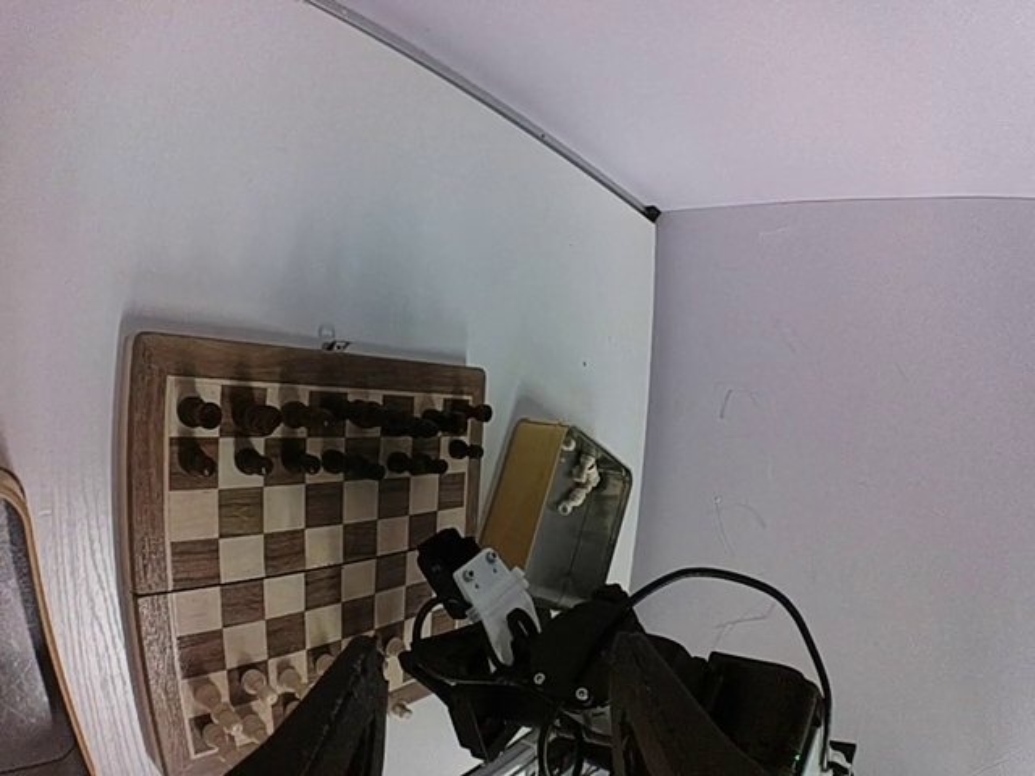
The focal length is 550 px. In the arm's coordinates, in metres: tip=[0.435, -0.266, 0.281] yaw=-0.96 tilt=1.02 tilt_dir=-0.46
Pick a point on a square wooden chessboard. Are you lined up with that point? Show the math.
Square wooden chessboard: at (256, 573)
Going straight down, the gripper lands at: (104, 469)
Error right in the image ≈ 0.083 m
Error up in the image ≈ -0.070 m
Image right, in the arm's axes = (cos(yaw), sin(yaw)) = (cos(-0.96), sin(-0.96)) = (0.574, -0.819)
Image up, in the arm's axes = (-sin(yaw), cos(yaw)) = (0.819, 0.574)
Move = error right * image right + error up * image up = 0.083 * (0.574, -0.819) + (-0.070) * (0.819, 0.574) = (-0.010, -0.108) m
Goal = tip + move = (0.435, -0.266) + (-0.010, -0.108) = (0.425, -0.374) m
Distance to move = sqrt((-0.010)^2 + (-0.108)^2) = 0.108 m
Lined up (within 0.02 m)? 0.108 >= 0.02, so no
